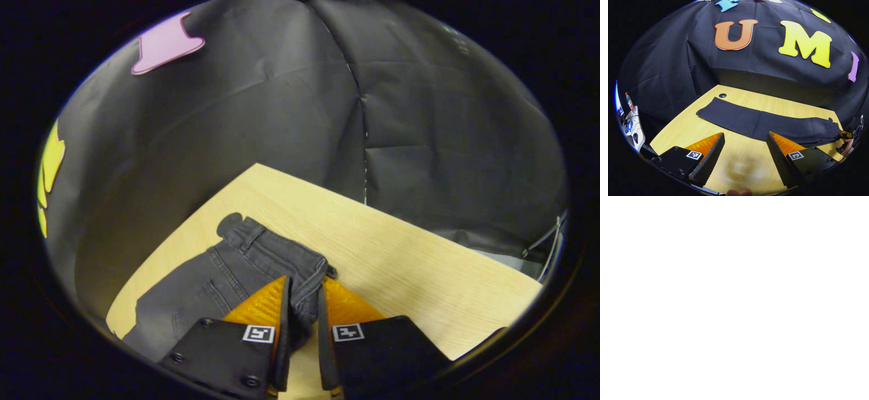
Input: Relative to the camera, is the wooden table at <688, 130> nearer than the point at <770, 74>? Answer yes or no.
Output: Yes.
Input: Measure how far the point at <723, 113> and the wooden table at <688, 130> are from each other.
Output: About 0.21 m.
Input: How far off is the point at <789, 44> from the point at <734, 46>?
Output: About 0.32 m.
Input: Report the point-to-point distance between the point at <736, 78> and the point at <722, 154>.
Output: About 0.51 m.
